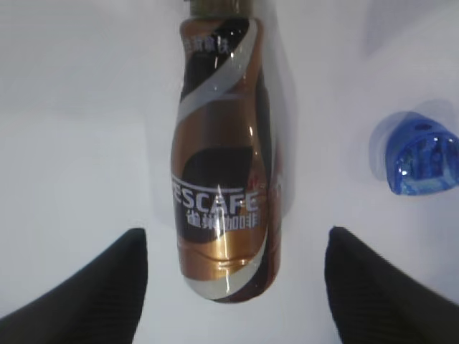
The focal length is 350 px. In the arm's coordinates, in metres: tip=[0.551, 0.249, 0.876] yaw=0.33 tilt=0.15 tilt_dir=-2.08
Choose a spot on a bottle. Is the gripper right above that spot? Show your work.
Bottle: pixel (225, 161)
Going straight down, the gripper lands at: (246, 189)
Error right in the image ≈ -0.010 m
Error up in the image ≈ 0.012 m
Image right, in the arm's axes = (cos(yaw), sin(yaw)) = (cos(0.33), sin(0.33)) = (0.946, 0.324)
Image up, in the arm's axes = (-sin(yaw), cos(yaw)) = (-0.324, 0.946)
Move = error right · image right + error up · image up = -0.010 · (0.946, 0.324) + 0.012 · (-0.324, 0.946) = (-0.013, 0.008) m
Target = tip + move = (0.551, 0.249) + (-0.013, 0.008) = (0.538, 0.257) m
Length of the move = √((-0.013)² + 0.008²) = 0.015 m
Lined up (within 0.02 m)? 0.015 < 0.02, so yes
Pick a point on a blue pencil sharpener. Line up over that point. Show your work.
Blue pencil sharpener: pixel (423, 150)
Going straight down, the gripper lands at: (246, 189)
Error right in the image ≈ 0.087 m
Error up in the image ≈ 0.005 m
Image right, in the arm's axes = (cos(yaw), sin(yaw)) = (cos(0.33), sin(0.33)) = (0.946, 0.324)
Image up, in the arm's axes = (-sin(yaw), cos(yaw)) = (-0.324, 0.946)
Move = error right · image right + error up · image up = 0.087 · (0.946, 0.324) + 0.005 · (-0.324, 0.946) = (0.081, 0.033) m
Target = tip + move = (0.551, 0.249) + (0.081, 0.033) = (0.632, 0.282) m
Length of the move = √(0.081² + 0.033²) = 0.087 m
Already lined up (within 0.02 m)? 0.087 ≥ 0.02, so no
